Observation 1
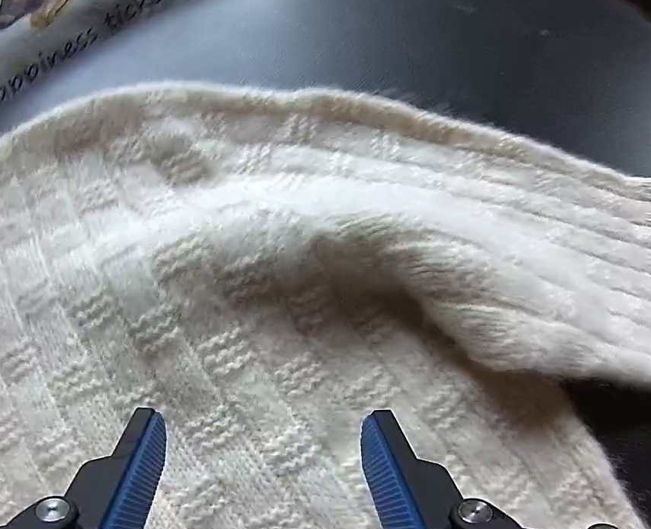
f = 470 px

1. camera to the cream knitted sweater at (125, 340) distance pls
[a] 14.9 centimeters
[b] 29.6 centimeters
a
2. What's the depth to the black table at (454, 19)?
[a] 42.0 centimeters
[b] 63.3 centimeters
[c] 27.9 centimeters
c
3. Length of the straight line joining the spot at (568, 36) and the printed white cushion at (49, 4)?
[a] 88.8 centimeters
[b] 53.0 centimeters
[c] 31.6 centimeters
b
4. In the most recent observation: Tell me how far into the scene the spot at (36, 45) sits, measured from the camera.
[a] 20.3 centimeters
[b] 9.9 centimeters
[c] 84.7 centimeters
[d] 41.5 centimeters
d
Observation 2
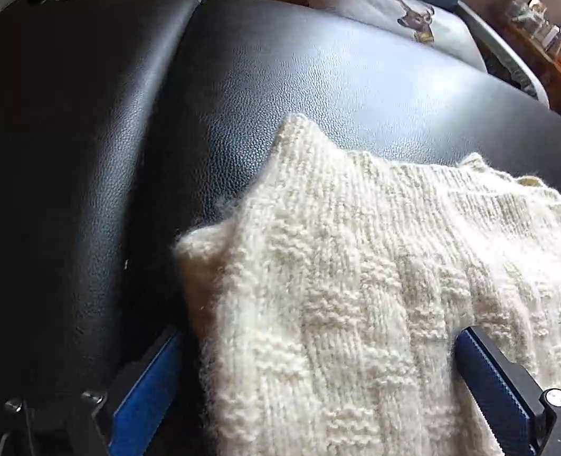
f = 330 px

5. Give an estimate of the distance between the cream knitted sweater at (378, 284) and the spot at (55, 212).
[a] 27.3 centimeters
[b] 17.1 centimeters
b
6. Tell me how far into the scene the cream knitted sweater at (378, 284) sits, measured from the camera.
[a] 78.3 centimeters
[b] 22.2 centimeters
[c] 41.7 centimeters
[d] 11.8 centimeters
d
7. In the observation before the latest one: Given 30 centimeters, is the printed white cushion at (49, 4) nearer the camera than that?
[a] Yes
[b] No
b
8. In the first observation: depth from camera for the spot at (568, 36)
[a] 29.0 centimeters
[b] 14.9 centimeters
a
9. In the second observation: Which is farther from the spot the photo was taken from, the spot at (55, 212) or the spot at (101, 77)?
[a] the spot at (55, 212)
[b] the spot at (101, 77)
b
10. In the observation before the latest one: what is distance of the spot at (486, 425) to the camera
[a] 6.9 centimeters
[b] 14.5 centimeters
b
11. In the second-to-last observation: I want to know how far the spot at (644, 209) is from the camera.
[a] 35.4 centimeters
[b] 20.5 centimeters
b
